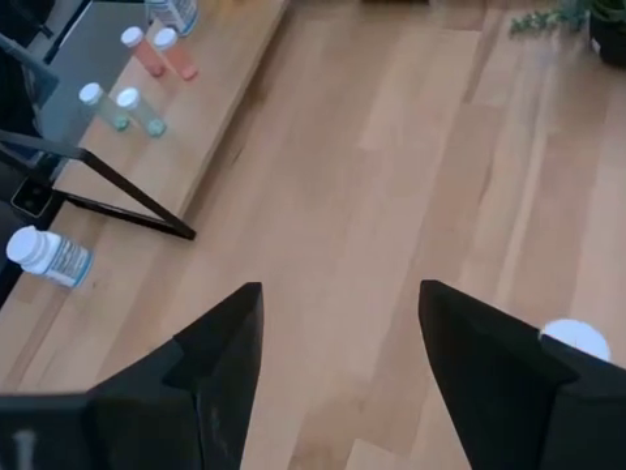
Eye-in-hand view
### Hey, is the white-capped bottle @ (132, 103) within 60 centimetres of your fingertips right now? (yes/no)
Yes

